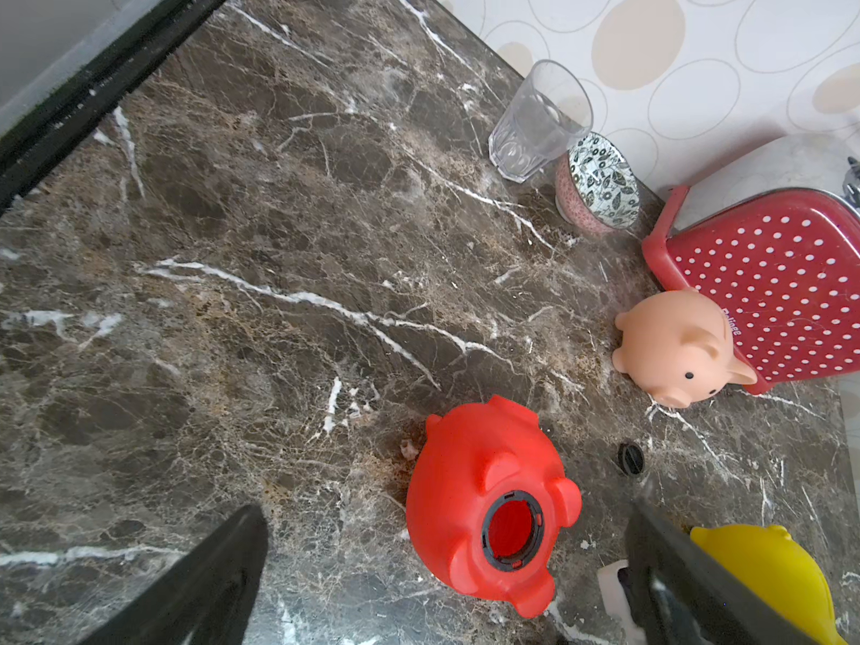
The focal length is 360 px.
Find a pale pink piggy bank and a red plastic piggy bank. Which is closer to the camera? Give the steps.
Pale pink piggy bank: pixel (676, 357), depth ≈ 36.1 cm
Red plastic piggy bank: pixel (494, 498), depth ≈ 21.3 cm
Depths: 21.3 < 36.1
Closer to the camera: red plastic piggy bank
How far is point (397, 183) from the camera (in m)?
0.357
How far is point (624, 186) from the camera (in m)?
0.455
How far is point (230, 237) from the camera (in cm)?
27.6
